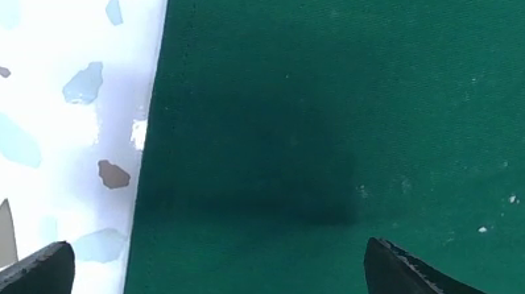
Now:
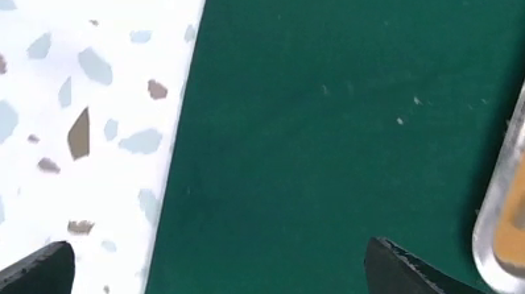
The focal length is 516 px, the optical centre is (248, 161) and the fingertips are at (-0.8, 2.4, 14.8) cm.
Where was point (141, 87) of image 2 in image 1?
[88, 171]
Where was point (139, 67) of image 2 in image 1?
[81, 142]
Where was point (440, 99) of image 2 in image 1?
out of view
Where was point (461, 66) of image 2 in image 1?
out of view
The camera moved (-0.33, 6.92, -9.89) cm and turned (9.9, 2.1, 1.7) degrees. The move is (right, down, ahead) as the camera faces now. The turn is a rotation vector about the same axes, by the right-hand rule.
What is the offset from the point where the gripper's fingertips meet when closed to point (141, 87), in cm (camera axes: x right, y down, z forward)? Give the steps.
In image 1: (88, 171)
Lens distortion: small
Without the rotation = (88, 171) rotated by (-9.9, -2.1, -1.7) degrees = (65, 267)
Shift in y = 267 - 87 = 180 px
Pixels from centre = 267 - 161 = 106 px
Depth = (focal length * move down - pixels from centre * move ahead) / shift = (516 * 6.92 - 106 * (-9.89)) / 180 = (3570.72 - (-1048.34)) / 180 = 4619.06 / 180 = 25.7 cm
Right of the camera = (x - centre x) * depth / focal length = (141 - 248) * 25.7 / 516 = -5.3 cm
Down from the camera = (y - centre y) * depth / focal length = (87 - 161) * 25.7 / 516 = -3.7 cm
Offset = (right, down, depth) - fingertips = (-5.3, -3.7, 25.7) - (-0.8, 2.4, 14.8) = (-4.5, -6.1, 10.9) cm
Between the fingers? no
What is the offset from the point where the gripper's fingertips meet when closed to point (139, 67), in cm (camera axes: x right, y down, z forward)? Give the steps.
In image 1: (81, 142)
Lens distortion: small
Without the rotation = (81, 142) rotated by (-9.9, -2.1, -1.7) degrees = (59, 237)
Shift in y = 237 - 67 = 170 px
Pixels from centre = 237 - 161 = 76 px
Depth = (focal length * move down - pixels from centre * move ahead) / shift = (516 * 6.92 - 76 * (-9.89)) / 170 = (3570.72 - (-751.64)) / 170 = 4322.36 / 170 = 25.4 cm
Right of the camera = (x - centre x) * depth / focal length = (139 - 248) * 25.4 / 516 = -5.4 cm
Down from the camera = (y - centre y) * depth / focal length = (67 - 161) * 25.4 / 516 = -4.6 cm
Offset = (right, down, depth) - fingertips = (-5.4, -4.6, 25.4) - (-0.8, 2.4, 14.8) = (-4.6, -7.0, 10.6) cm
Between the fingers? no
